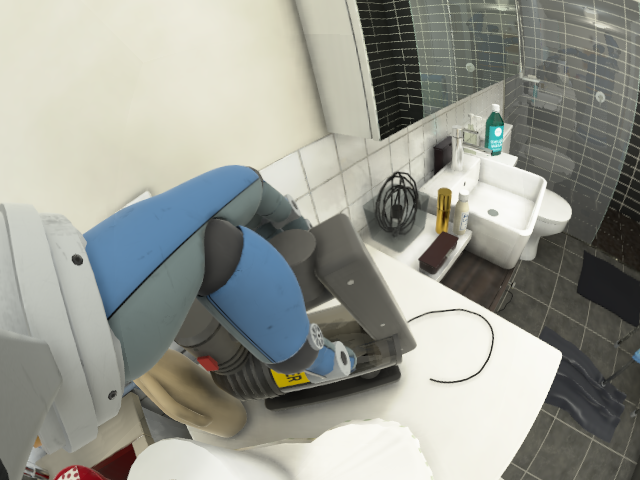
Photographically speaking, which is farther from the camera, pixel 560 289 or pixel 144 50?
pixel 560 289

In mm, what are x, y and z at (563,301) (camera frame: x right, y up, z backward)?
(1510, -381, -1095)

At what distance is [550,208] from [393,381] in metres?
1.51

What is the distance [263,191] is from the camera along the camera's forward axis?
203 mm

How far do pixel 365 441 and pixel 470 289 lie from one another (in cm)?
59.1

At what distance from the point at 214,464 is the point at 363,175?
0.67 metres

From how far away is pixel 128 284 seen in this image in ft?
0.21

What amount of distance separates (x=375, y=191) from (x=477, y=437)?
648 millimetres

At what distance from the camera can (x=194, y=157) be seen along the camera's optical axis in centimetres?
38.3

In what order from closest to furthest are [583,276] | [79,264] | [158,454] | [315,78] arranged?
1. [79,264]
2. [158,454]
3. [315,78]
4. [583,276]

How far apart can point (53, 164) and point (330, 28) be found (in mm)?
494

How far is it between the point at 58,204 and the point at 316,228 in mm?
391

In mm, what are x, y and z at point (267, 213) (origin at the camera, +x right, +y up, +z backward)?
(-46, 23, -226)

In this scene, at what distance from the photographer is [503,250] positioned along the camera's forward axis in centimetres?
62.3

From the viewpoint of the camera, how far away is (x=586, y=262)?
1.19m

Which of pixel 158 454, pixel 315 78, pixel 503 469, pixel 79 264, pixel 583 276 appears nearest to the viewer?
pixel 79 264

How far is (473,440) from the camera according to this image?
275 millimetres

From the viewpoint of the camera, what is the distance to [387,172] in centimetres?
73.8

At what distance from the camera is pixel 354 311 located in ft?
0.79

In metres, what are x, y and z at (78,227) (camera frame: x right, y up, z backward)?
(-0.376, 0.019, -0.285)

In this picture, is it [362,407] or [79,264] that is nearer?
[79,264]

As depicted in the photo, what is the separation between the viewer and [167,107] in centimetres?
31.8

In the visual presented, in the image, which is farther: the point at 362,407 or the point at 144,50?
the point at 362,407
